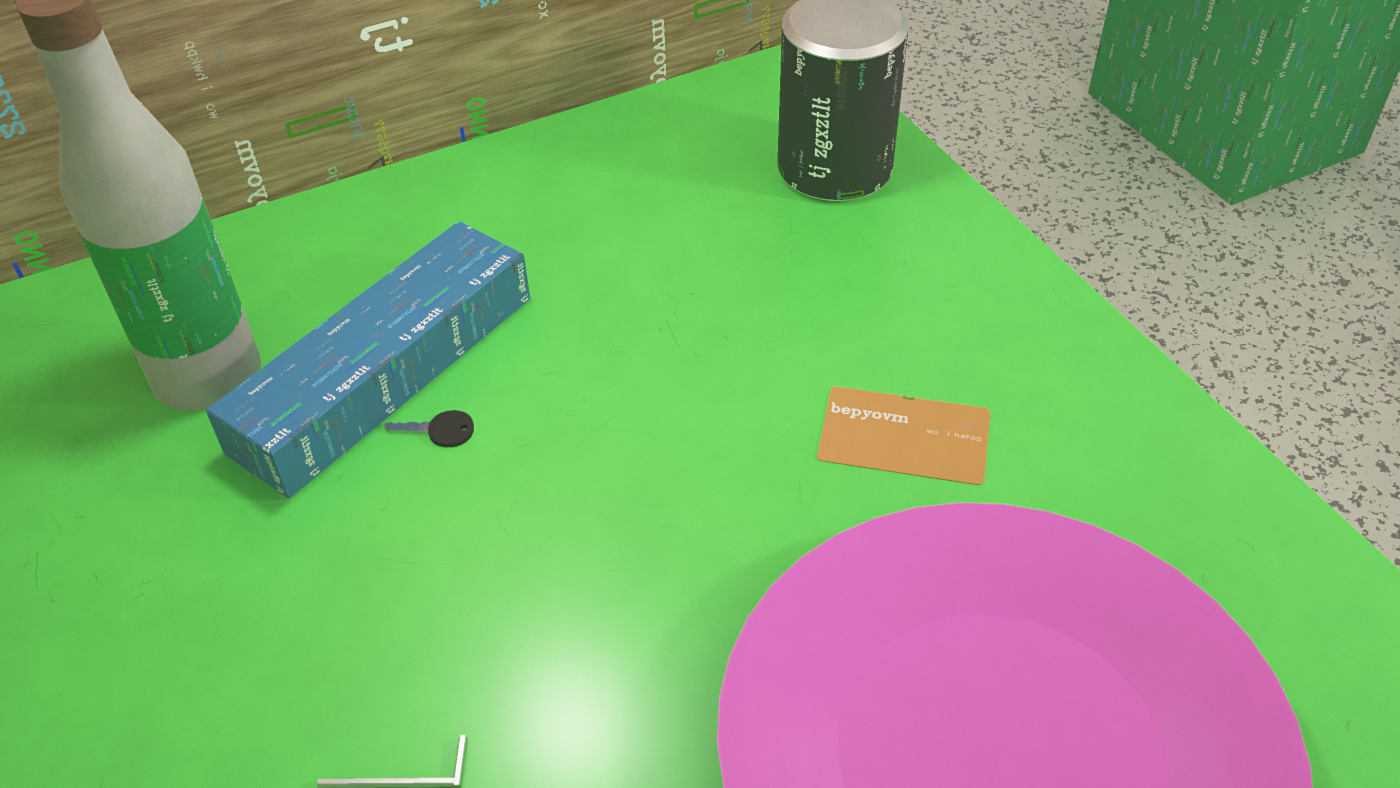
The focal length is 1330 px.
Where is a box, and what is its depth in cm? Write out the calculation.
Location: (369, 358)
Edge pixels: (236, 462), (518, 251)
Size in the image = sqrt((518 - 236)**2 + (462 - 251)**2) = 352 px
Physical size ~ 19.0 cm
Distance from the camera = focal length * physical size / size in the image = 1330 * 19.0 / 352 = 71.8 cm
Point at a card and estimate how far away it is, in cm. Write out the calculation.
Location: (905, 435)
Edge pixels: (824, 423), (986, 447)
Size in the image = sqrt((986 - 824)**2 + (447 - 423)**2) = 164 px
Physical size ~ 8.5 cm
Distance from the camera = focal length * physical size / size in the image = 1330 * 8.5 / 164 = 68.9 cm
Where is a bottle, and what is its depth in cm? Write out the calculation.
Location: (141, 216)
Edge pixels: (74, 221), (191, 168)
Size in the image = sqrt((191 - 74)**2 + (221 - 168)**2) = 128 px
Physical size ~ 5.9 cm
Distance from the camera = focal length * physical size / size in the image = 1330 * 5.9 / 128 = 61.3 cm
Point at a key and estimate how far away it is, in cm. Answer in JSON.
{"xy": [440, 428], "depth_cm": 70.5}
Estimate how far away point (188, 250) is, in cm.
65.6
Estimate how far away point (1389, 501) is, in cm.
163.9
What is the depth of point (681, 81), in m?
0.930
